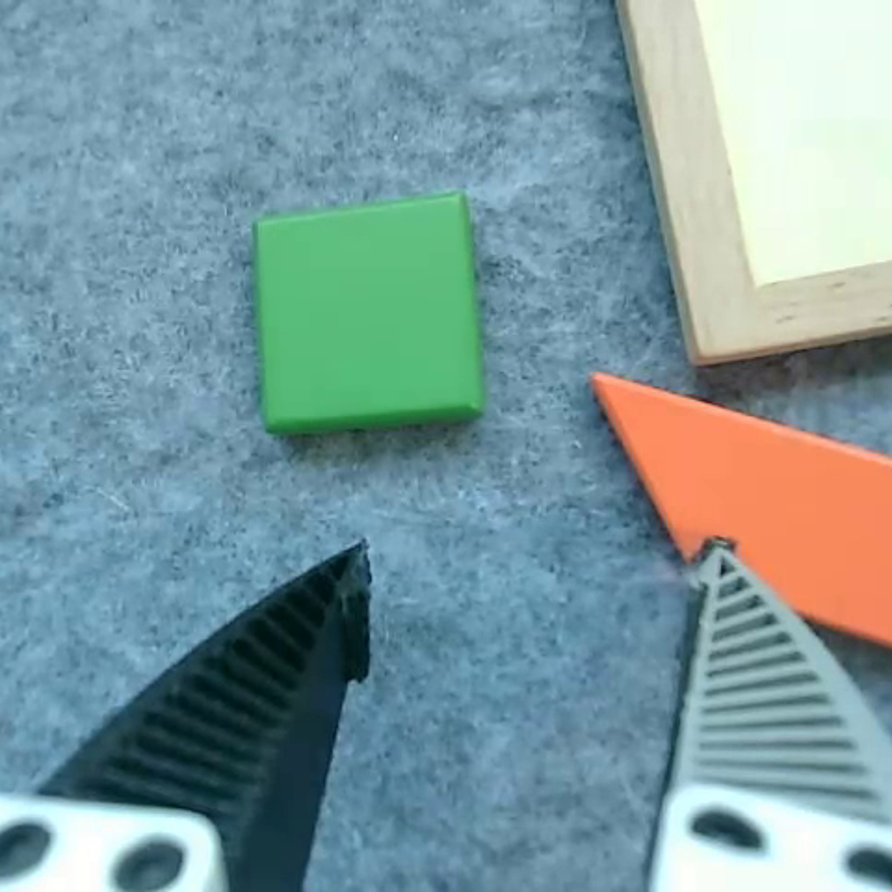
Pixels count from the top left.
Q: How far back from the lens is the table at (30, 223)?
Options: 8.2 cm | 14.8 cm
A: 14.8 cm
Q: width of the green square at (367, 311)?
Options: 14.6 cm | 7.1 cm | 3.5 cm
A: 3.5 cm
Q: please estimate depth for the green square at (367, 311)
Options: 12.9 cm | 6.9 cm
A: 12.9 cm
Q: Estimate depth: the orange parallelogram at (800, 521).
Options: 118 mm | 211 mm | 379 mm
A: 118 mm
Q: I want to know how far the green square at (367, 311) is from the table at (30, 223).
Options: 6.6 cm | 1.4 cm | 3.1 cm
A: 6.6 cm
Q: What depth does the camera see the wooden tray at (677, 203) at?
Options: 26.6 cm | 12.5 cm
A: 12.5 cm
